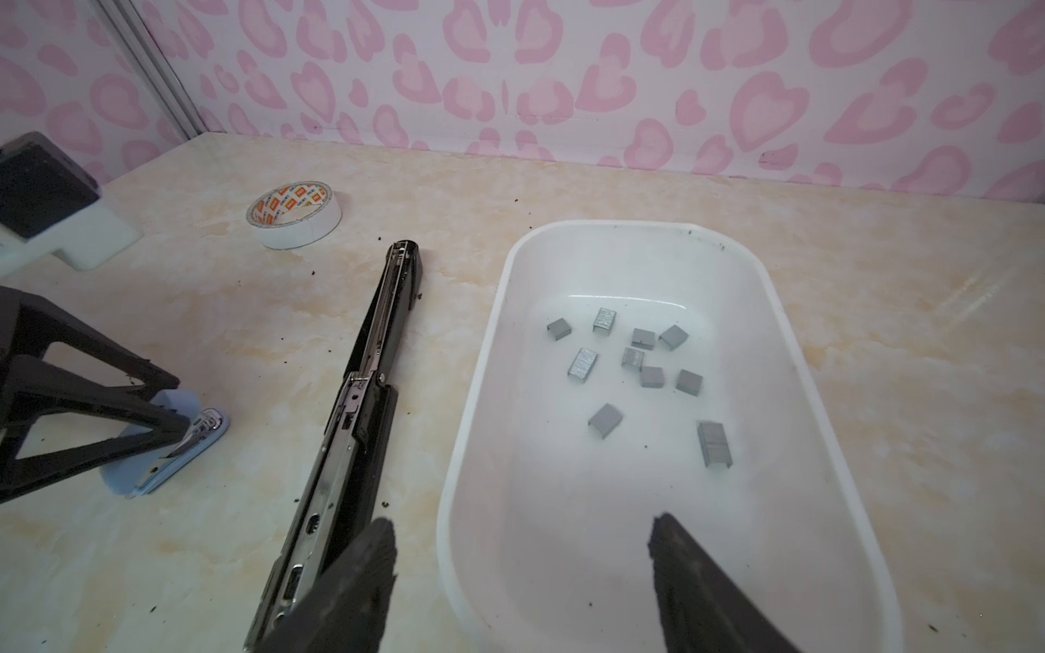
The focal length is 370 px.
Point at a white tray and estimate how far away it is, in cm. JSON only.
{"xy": [553, 497], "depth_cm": 20.7}
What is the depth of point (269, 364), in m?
0.29
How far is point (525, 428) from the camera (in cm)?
23.4
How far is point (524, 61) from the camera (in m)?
0.44
